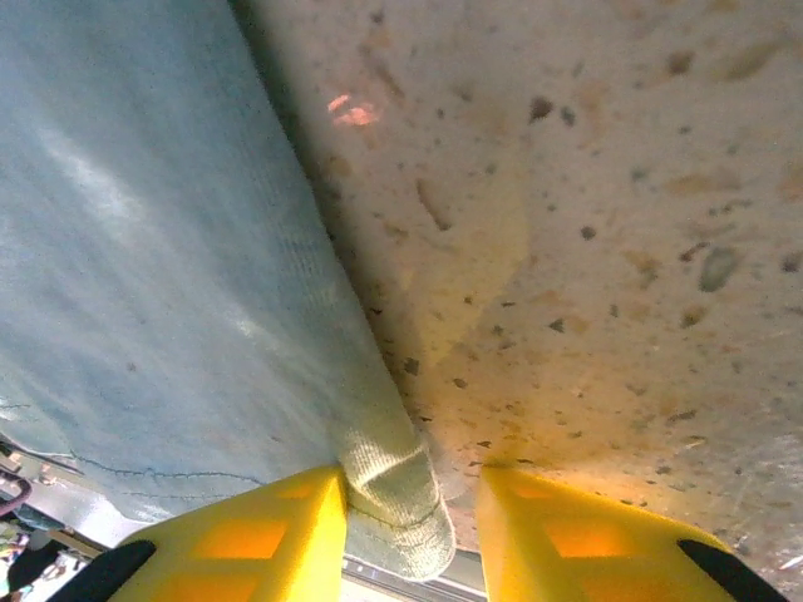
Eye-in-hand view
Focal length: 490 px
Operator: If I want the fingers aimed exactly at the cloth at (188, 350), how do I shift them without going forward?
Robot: Translate 0.040 m to the left and 0.026 m up.
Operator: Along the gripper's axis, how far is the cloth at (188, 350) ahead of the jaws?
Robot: Roughly 0.007 m.
